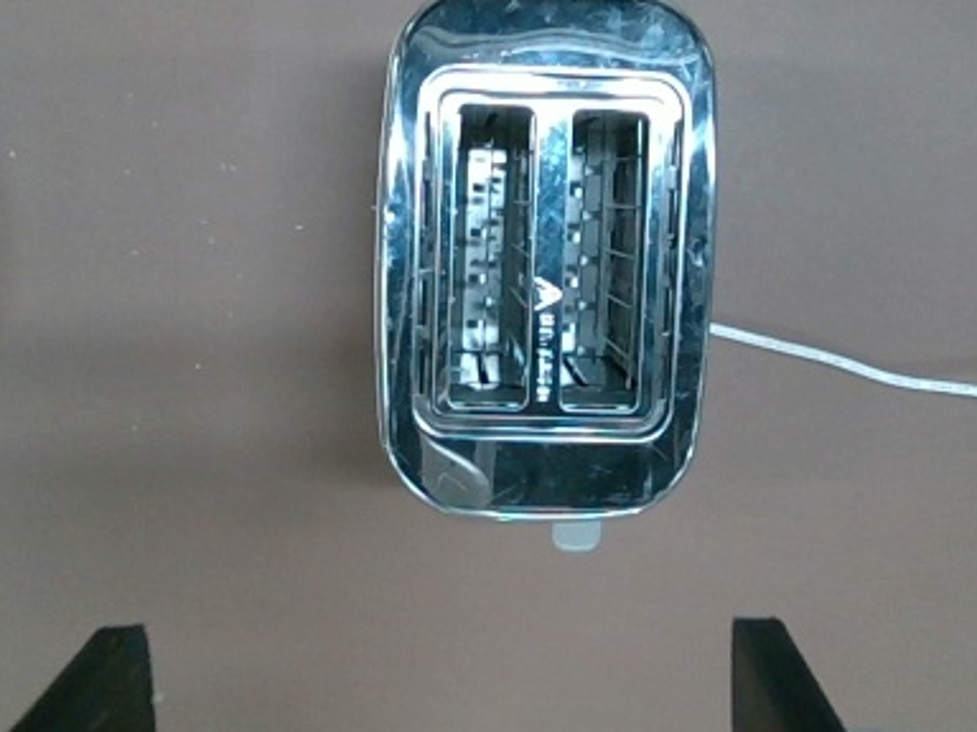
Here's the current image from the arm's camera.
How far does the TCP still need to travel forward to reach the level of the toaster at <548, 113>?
29.2 cm
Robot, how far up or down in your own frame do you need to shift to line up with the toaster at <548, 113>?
Up 10.2 cm
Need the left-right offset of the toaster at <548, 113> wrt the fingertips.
Right 3.2 cm
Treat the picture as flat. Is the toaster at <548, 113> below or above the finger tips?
Above
